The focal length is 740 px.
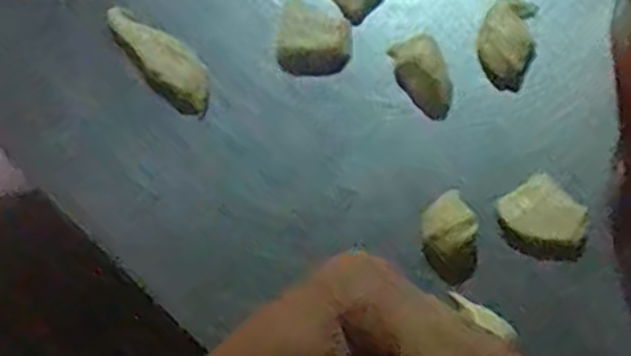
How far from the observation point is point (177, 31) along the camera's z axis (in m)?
0.611

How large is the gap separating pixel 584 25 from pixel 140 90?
34.6 centimetres

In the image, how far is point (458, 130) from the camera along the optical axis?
0.571 m

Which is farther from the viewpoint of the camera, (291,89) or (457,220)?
(291,89)

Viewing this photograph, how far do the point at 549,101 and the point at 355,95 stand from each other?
15.1cm

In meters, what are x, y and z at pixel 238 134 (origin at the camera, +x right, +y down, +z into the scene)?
(-0.057, -0.032, 0.593)

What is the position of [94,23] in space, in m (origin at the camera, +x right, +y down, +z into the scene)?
(-0.164, -0.115, 0.608)

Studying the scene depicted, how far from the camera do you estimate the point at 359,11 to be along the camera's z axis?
59.7 centimetres

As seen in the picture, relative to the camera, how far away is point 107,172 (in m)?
0.590

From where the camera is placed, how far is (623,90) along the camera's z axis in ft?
1.815

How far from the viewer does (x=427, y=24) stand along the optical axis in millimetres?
578

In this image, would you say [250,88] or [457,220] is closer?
[457,220]

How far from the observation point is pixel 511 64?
56.7 centimetres

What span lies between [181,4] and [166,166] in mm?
129

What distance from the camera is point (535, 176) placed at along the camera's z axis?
1.775 ft

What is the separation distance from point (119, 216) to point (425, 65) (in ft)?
0.849

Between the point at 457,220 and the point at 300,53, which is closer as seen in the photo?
the point at 457,220

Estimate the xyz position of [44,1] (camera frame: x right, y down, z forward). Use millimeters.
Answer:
(-202, -131, 616)

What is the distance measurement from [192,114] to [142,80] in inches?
1.72

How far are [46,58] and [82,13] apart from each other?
44 mm

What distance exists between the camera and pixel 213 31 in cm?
61.0
